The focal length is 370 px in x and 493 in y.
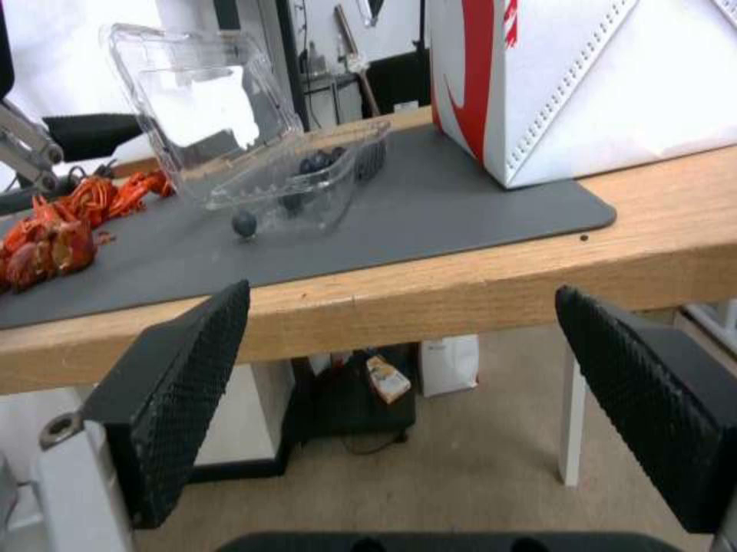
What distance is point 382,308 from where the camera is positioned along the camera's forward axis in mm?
175

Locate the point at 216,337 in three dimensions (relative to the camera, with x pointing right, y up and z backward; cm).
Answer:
(-4.2, -1.2, -10.0)

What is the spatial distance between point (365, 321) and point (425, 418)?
1033 millimetres

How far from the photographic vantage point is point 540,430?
1022 millimetres

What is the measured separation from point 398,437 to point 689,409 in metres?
1.094

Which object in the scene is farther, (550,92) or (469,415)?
(469,415)

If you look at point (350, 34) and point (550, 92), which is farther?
point (350, 34)

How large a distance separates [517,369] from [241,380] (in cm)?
87.6

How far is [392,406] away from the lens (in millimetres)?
1159

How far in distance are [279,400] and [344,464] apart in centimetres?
27.1

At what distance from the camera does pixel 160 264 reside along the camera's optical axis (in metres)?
0.266

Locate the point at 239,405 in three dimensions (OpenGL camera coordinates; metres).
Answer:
(-0.387, -0.285, -1.079)

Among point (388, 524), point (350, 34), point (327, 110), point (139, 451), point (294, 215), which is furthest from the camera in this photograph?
point (350, 34)

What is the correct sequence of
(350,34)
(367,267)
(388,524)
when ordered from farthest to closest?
(350,34) > (388,524) > (367,267)

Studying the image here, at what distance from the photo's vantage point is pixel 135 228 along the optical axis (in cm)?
37.1

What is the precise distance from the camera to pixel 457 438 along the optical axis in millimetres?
1062

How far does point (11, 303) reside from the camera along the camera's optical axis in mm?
261

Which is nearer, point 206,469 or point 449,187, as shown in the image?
point 449,187

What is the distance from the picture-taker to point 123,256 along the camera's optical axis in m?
0.299

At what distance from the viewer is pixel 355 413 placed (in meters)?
1.166

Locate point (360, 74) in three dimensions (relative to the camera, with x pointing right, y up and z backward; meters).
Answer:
(-0.072, 1.017, -2.469)

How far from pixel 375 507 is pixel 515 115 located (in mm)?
891

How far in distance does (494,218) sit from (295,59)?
1314 millimetres
